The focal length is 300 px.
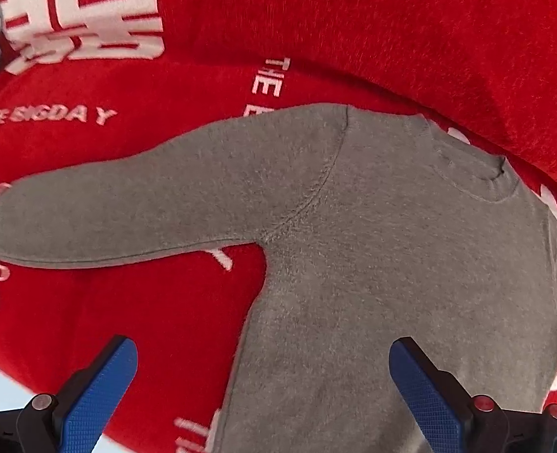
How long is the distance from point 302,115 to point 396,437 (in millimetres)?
353

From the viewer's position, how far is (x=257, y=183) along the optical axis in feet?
0.964

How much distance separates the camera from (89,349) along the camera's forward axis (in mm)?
256

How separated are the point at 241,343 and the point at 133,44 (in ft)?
1.548

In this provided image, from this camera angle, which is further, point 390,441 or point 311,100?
point 311,100

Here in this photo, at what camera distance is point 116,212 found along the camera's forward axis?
0.285 metres

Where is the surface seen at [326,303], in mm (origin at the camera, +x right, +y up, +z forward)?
(43, -68, 258)

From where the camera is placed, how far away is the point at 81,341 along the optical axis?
0.260m

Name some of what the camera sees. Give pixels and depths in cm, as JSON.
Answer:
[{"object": "grey knit sweater", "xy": [395, 268], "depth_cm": 27.3}]

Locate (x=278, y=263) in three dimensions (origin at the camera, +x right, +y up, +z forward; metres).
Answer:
(0.000, -0.033, 0.265)

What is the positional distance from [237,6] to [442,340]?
0.432m

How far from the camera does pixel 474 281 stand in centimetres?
27.6

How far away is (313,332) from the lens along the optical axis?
0.249 m

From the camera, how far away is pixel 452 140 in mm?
342

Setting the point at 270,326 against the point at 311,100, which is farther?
the point at 311,100

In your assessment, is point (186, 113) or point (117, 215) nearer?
point (117, 215)

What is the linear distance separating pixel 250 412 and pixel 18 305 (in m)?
0.295

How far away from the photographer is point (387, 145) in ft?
1.050
